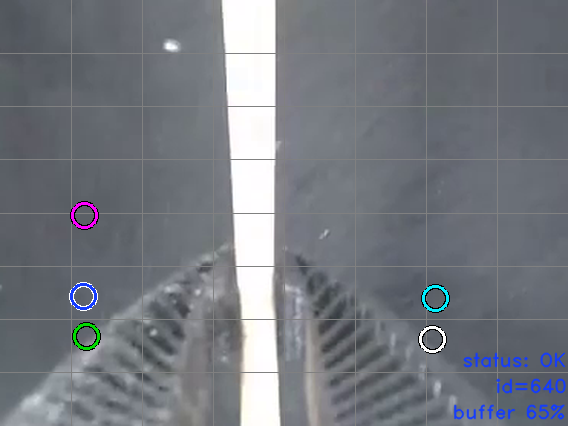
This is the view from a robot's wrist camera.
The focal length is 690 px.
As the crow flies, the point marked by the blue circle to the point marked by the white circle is 0.088 metres.
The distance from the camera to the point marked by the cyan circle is 0.178 metres.
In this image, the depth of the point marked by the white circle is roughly 0.178 metres.
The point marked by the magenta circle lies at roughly 0.173 metres from the camera.
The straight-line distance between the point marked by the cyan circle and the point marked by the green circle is 0.088 metres.
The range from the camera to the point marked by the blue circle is 0.175 metres.
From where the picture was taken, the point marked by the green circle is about 0.175 metres away.
